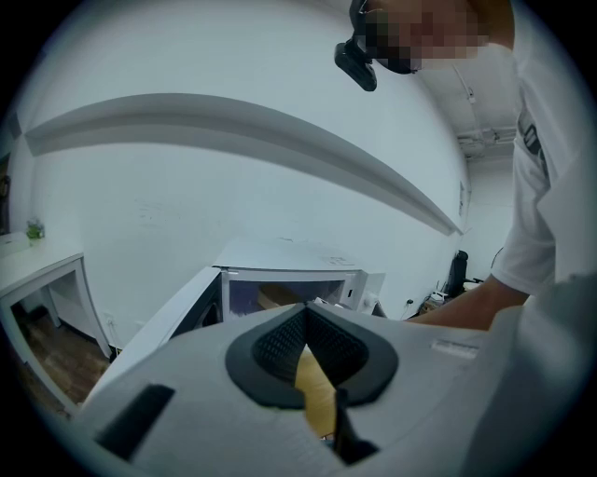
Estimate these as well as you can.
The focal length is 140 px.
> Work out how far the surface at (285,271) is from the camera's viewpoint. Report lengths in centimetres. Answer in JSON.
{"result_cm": 28.8}
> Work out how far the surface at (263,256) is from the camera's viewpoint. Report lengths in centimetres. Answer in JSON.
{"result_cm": 33.7}
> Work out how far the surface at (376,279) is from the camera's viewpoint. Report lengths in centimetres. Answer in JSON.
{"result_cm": 35.6}
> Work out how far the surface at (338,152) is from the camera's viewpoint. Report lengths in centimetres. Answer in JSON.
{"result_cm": 67.0}
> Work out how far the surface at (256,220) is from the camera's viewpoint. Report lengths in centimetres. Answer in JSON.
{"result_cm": 62.1}
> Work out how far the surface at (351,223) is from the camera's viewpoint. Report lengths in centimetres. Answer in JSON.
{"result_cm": 81.1}
